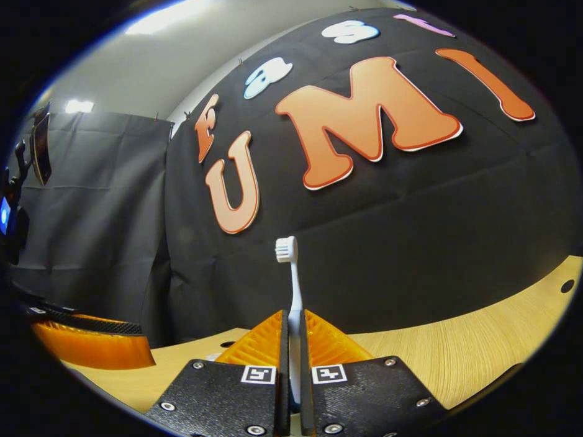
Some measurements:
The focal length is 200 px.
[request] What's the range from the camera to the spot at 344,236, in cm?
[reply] 38.8 cm
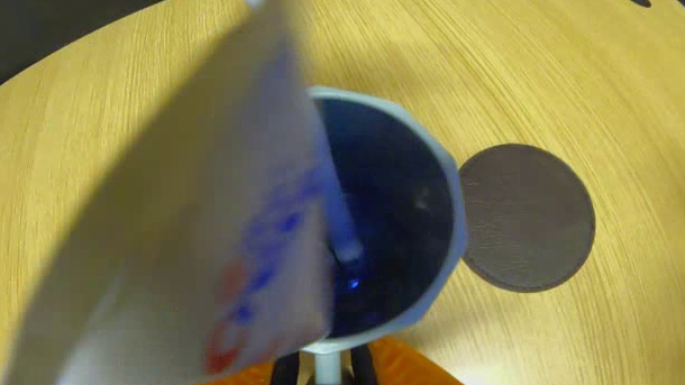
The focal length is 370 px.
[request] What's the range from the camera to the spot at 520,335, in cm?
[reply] 16.4 cm
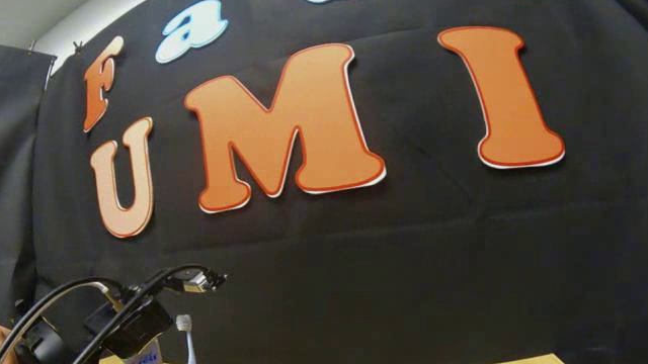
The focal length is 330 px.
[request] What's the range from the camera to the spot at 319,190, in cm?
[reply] 53.5 cm
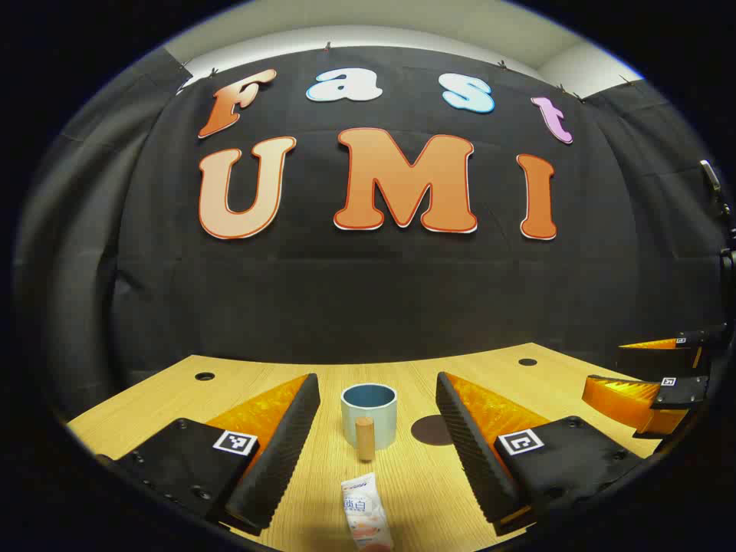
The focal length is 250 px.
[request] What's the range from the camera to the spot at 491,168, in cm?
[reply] 64.5 cm
